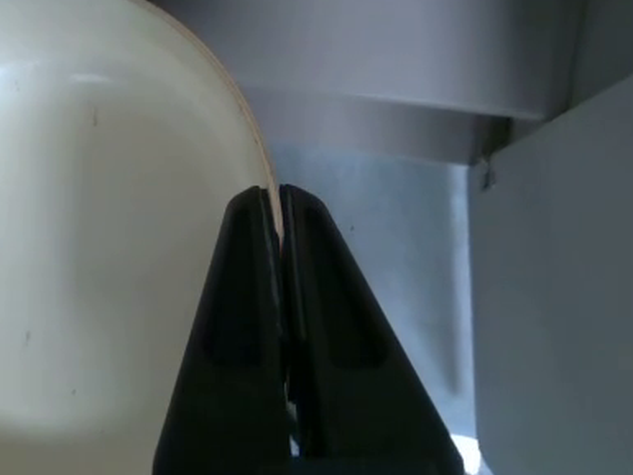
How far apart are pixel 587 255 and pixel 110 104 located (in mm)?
366

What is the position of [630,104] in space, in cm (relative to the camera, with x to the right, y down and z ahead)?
(18.7, -8.1, 35.5)

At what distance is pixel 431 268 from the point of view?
928mm

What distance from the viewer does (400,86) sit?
1.707 ft

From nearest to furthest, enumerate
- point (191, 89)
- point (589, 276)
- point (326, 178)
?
1. point (191, 89)
2. point (589, 276)
3. point (326, 178)

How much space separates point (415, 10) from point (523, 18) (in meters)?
0.10

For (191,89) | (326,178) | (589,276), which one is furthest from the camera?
(326,178)

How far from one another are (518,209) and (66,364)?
490mm

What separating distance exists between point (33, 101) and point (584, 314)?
40.0 centimetres

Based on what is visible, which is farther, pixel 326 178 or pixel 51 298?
pixel 326 178

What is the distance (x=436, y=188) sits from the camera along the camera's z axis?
36.31 inches

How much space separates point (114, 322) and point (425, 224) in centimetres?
79.1

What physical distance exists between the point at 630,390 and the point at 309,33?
38.4 cm

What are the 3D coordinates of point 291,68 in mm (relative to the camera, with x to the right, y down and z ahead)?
(-25, -164, 522)

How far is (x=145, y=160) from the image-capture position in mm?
170

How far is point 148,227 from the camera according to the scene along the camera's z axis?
0.17 m

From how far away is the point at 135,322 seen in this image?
0.17 meters

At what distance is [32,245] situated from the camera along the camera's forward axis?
0.567 feet

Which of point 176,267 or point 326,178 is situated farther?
point 326,178

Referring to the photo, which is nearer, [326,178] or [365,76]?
[365,76]

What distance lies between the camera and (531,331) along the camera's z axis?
54.0cm

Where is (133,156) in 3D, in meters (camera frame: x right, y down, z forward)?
(-0.060, -0.026, 0.171)

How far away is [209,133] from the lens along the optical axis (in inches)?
6.38
